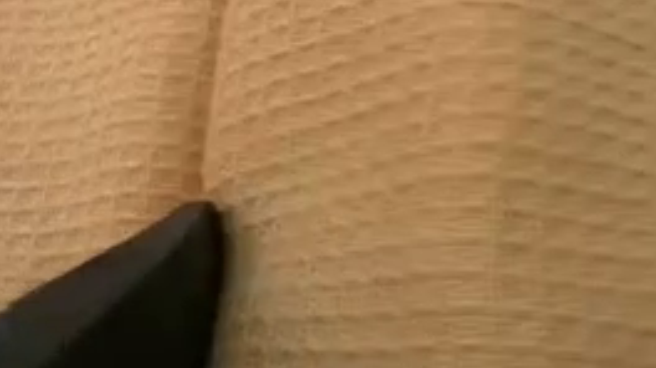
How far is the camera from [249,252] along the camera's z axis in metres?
0.101

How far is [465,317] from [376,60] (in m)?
0.033

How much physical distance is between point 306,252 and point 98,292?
0.96 inches

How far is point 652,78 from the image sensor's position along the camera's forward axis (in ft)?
0.315

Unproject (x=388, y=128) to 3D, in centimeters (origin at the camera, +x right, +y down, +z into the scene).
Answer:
(0.7, -0.7, 9.5)

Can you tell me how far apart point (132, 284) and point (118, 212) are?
0.036m

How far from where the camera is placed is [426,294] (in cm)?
8.8

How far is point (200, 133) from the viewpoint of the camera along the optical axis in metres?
0.121

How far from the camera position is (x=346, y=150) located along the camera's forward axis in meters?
0.097

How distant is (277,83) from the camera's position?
10.4cm

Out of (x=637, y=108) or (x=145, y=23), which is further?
(x=145, y=23)

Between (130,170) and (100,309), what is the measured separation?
45mm

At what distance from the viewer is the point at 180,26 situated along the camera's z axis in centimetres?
12.9

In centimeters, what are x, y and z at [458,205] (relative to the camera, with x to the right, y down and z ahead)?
(1.5, 0.2, 8.9)

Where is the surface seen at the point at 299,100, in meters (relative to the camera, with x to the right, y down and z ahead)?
(-0.003, -0.011, 0.101)

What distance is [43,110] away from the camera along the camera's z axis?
12.9 centimetres

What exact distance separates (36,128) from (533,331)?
8.3cm

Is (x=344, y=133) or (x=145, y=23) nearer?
(x=344, y=133)

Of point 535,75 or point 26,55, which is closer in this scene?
point 535,75

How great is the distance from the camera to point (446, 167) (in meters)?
0.091
